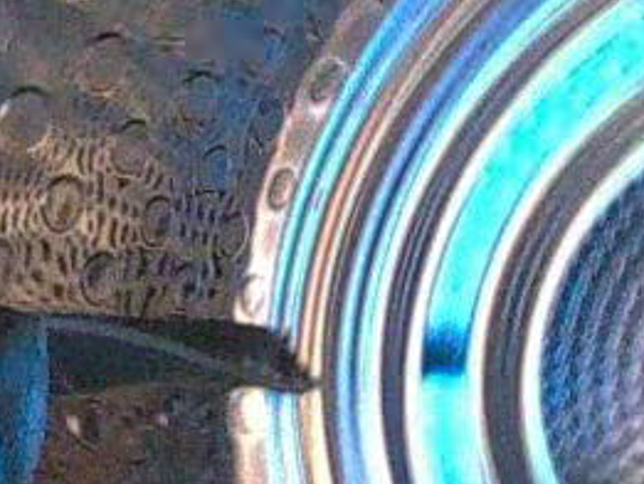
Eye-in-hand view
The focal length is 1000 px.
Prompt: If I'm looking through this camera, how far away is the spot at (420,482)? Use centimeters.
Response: 54.6

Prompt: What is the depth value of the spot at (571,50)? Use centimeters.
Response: 53.2

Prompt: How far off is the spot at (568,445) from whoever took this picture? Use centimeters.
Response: 54.1

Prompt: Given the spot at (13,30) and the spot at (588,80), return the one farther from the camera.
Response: spot at (588,80)

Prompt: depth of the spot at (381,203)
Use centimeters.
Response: 54.5

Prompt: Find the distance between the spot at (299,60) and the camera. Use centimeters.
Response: 51.1

